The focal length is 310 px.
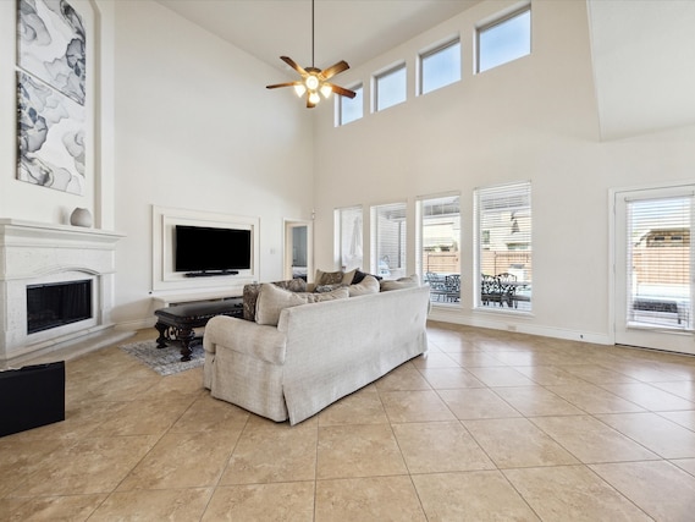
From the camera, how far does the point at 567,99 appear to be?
4.26 metres

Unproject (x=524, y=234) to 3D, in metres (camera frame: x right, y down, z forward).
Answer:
(2.72, -0.41, 4.77)

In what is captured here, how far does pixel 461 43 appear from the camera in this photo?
5.27 m

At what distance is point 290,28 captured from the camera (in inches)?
224

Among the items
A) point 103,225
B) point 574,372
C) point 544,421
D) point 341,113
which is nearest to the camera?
point 544,421

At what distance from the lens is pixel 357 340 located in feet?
8.83

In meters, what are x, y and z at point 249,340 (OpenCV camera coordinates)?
(-0.71, 0.58, 2.29)

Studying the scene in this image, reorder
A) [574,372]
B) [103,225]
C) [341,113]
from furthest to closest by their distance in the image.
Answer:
1. [341,113]
2. [103,225]
3. [574,372]

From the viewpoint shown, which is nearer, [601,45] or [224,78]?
[601,45]

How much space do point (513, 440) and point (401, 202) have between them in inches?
189

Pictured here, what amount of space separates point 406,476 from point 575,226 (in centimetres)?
416

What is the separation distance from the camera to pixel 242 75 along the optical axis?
641cm

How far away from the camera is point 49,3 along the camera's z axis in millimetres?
3745

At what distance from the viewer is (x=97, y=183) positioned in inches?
178

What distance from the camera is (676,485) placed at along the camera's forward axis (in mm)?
1572

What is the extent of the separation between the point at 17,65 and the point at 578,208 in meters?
6.88

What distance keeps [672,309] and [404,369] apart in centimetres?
334

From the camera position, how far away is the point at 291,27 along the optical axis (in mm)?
5664

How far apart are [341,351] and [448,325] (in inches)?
130

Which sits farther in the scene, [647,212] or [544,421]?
[647,212]

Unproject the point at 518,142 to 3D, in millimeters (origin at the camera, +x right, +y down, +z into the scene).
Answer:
(2598, -1797, 4709)

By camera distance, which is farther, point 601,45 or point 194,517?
point 601,45

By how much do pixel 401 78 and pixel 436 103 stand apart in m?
1.21
